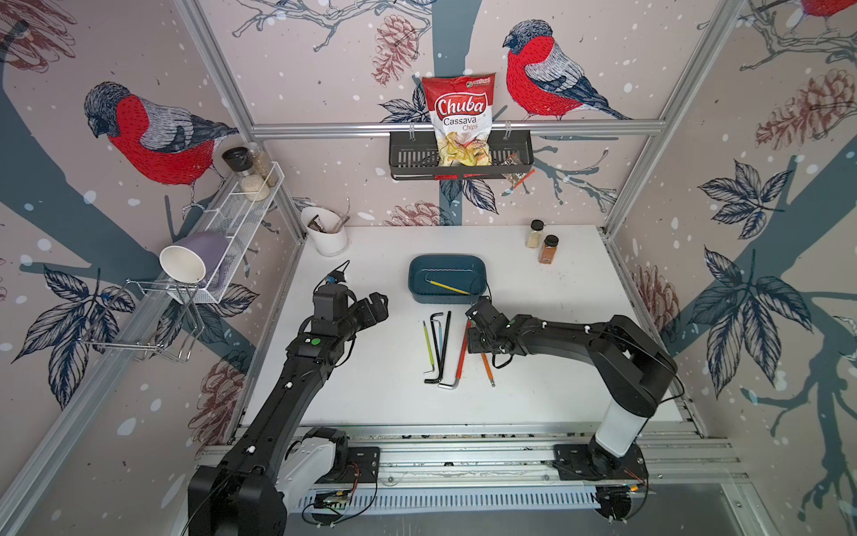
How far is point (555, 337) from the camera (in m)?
0.581
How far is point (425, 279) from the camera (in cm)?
108.7
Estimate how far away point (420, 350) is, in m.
0.933
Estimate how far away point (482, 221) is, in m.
1.260
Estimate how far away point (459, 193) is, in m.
1.179
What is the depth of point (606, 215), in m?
1.241
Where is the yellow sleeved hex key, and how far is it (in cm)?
(425, 274), 109.2 cm
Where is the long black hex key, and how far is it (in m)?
(449, 314), 1.002 m
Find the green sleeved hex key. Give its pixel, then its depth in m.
(428, 343), 0.946 m
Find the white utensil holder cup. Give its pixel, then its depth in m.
(330, 238), 1.122 m
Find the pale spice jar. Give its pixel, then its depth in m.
(534, 240), 1.159 m
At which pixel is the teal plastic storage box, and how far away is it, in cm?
(439, 279), 111.2 cm
